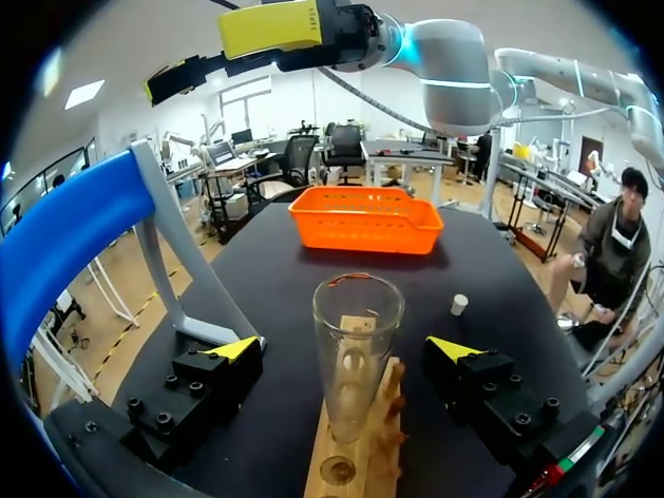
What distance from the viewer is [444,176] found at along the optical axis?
393.3 centimetres

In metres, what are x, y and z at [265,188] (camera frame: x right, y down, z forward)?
(-0.666, -0.609, 2.121)

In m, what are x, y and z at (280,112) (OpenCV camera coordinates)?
(-1.287, -3.346, 4.644)

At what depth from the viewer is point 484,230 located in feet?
1.617

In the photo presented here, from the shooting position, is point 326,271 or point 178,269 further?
point 178,269

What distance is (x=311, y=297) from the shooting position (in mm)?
342

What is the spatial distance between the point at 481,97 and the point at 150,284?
245.6 centimetres

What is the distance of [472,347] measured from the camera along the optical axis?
23.1cm

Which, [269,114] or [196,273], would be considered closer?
[196,273]

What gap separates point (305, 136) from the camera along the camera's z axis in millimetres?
1364

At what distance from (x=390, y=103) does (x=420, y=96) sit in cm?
74.7

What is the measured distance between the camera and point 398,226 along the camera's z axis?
384 millimetres

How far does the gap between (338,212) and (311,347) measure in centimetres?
23.3

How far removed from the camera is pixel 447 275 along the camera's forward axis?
0.359m

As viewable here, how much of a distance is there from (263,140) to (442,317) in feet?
17.802

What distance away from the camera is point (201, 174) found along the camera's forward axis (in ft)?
5.440

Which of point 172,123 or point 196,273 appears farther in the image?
point 172,123
